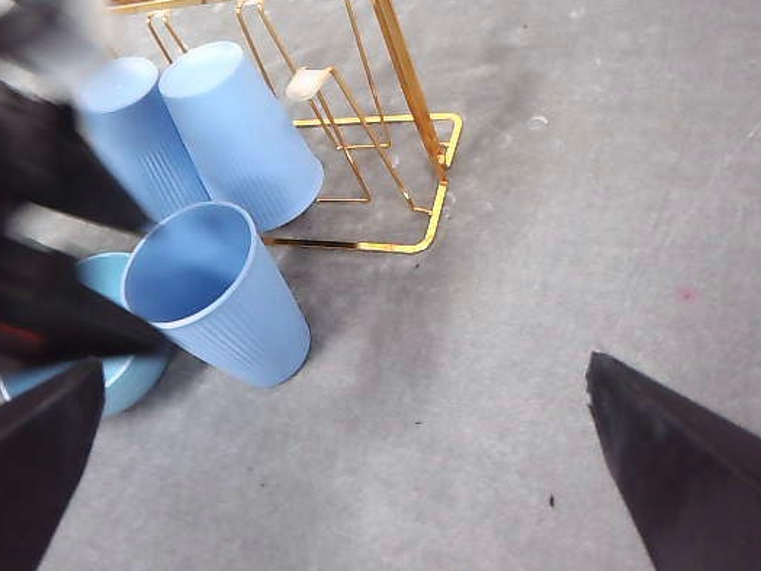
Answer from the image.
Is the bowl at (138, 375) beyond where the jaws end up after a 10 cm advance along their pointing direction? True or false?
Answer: true
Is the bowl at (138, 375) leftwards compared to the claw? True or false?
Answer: true
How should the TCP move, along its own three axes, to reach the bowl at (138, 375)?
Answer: left 12.9 cm, down 16.6 cm, forward 24.3 cm
